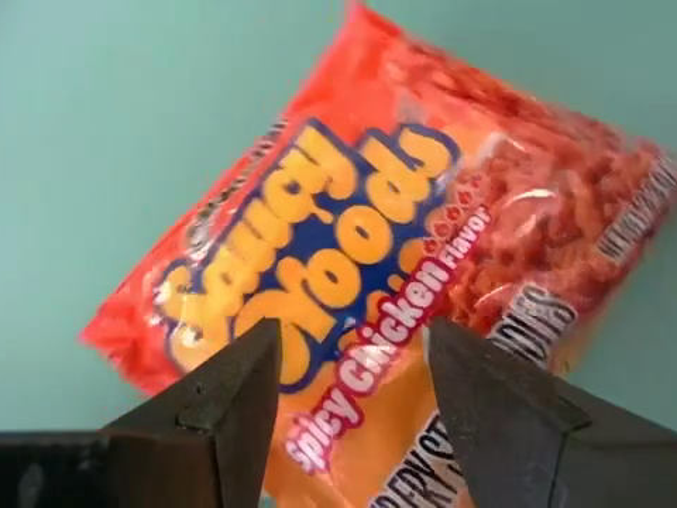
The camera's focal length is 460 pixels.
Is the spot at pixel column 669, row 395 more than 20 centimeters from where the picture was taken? no
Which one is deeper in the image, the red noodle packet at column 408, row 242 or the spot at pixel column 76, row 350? spot at pixel column 76, row 350
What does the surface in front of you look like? It is a plain, pale blue-green surface.
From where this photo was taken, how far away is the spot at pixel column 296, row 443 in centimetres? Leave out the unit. 11.6
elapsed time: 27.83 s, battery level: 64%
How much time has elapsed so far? 27.83 seconds have elapsed so far.
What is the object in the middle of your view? A packet of noodles
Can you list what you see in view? I see a red and orange Saucy Noods packet on a plain surface, and the dark fingers of my gripper.
